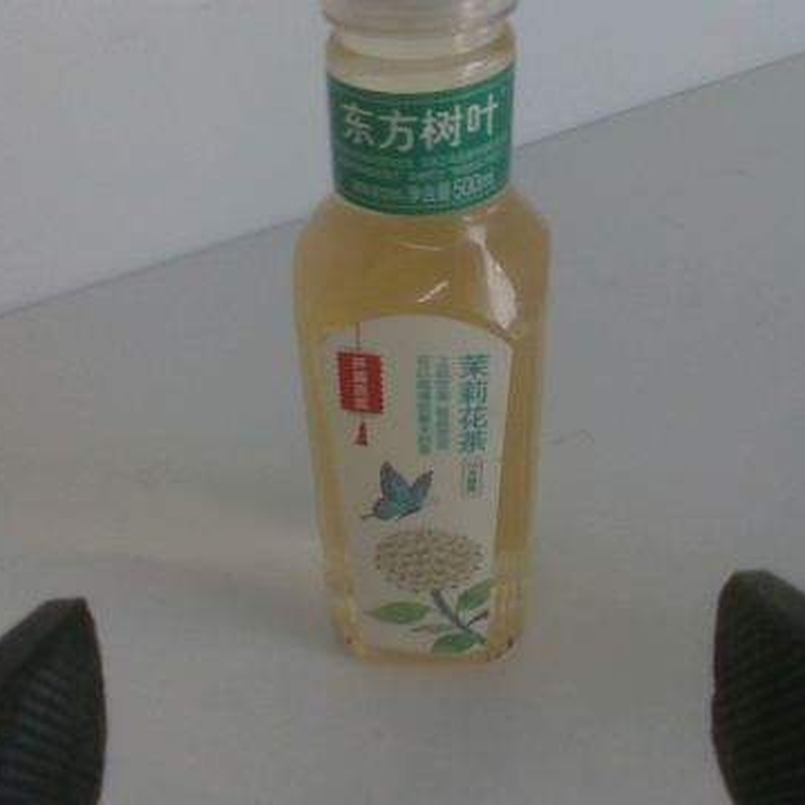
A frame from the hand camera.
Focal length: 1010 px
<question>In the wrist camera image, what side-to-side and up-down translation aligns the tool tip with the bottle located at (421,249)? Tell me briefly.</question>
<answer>Translate 0.2in right and 1.0in up.</answer>
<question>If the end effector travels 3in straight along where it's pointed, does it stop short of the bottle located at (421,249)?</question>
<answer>yep</answer>
